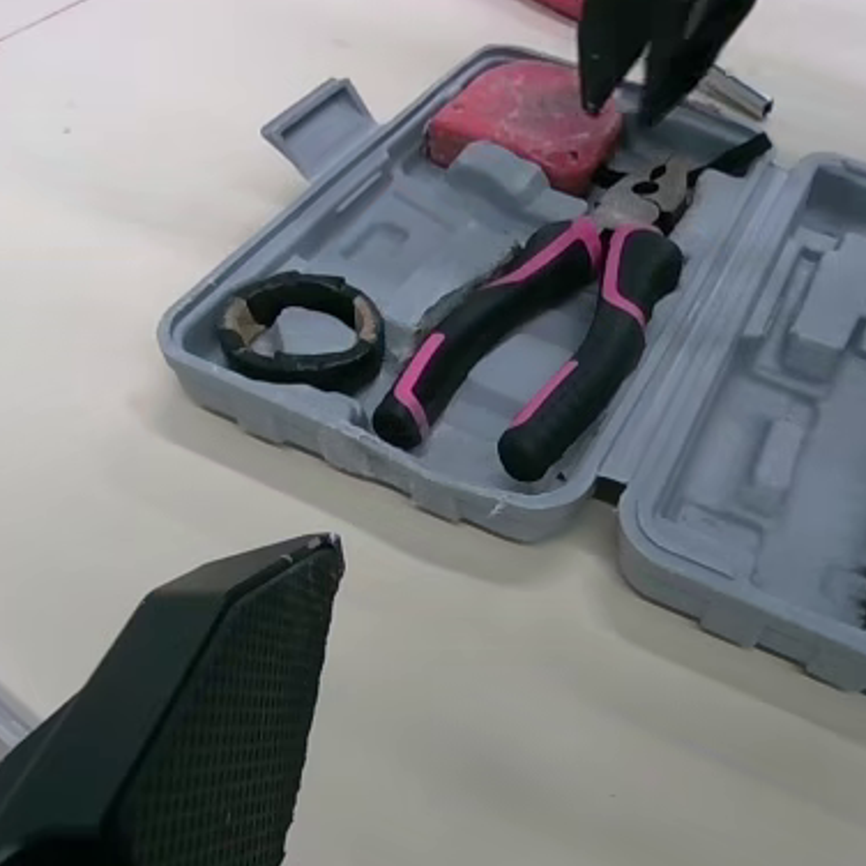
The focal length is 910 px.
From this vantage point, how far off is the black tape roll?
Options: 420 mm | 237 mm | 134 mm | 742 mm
237 mm
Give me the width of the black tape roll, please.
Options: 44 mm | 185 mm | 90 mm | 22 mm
44 mm
